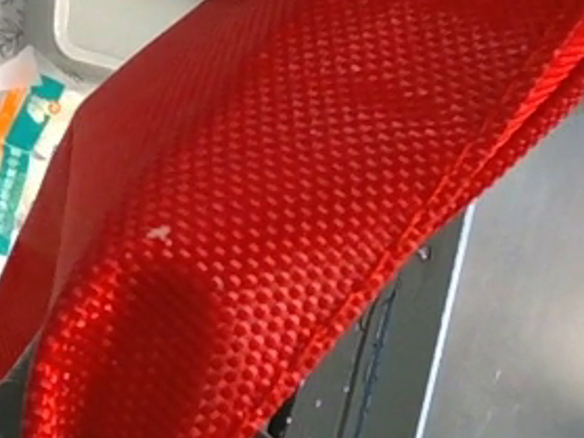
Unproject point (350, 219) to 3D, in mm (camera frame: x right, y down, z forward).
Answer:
(5, 0, 81)

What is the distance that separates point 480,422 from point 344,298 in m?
0.612

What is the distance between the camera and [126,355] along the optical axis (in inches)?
2.92

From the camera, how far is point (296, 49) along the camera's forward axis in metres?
0.089

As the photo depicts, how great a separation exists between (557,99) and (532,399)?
666 millimetres

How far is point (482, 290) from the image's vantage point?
674 mm

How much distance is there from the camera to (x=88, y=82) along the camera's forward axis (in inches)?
15.74

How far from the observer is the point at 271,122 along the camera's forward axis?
0.084 m

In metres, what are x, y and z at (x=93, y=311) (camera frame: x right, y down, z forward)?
(-0.017, 0.008, 0.074)

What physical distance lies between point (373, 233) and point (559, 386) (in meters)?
0.726

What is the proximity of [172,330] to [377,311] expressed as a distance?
50.7cm

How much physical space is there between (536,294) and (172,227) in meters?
0.693

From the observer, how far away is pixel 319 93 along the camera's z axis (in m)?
0.086

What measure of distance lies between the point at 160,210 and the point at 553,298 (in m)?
0.719

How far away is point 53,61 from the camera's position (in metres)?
0.373

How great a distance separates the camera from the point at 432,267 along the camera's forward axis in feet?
2.039

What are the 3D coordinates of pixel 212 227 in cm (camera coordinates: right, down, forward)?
(-0.7, 0.1, 7.7)

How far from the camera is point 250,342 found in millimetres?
76
